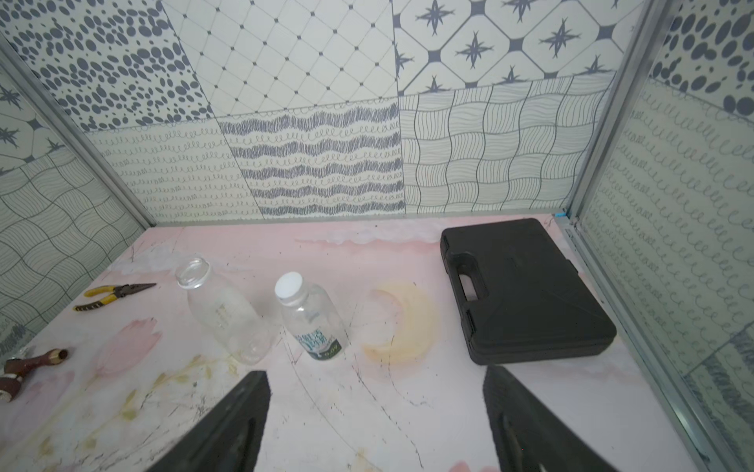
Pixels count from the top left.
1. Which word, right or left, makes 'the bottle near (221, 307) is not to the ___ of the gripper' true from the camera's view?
Right
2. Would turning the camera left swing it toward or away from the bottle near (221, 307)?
Toward
